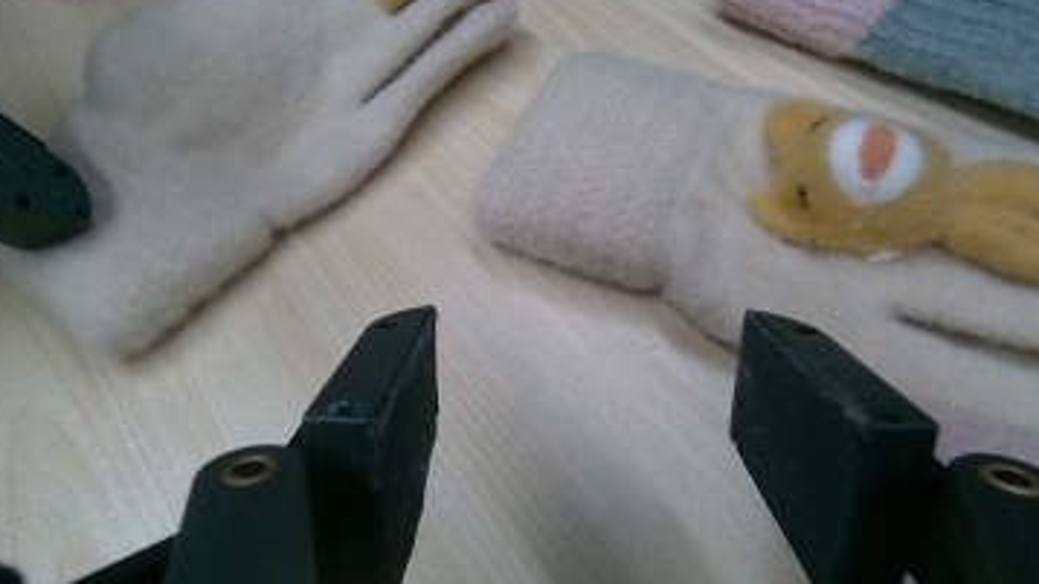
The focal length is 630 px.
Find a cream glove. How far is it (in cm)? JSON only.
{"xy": [262, 82], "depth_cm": 18.7}
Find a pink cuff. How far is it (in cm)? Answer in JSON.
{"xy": [816, 1], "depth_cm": 19.6}
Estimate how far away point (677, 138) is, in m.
0.161
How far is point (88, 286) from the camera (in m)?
0.160
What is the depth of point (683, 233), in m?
0.150
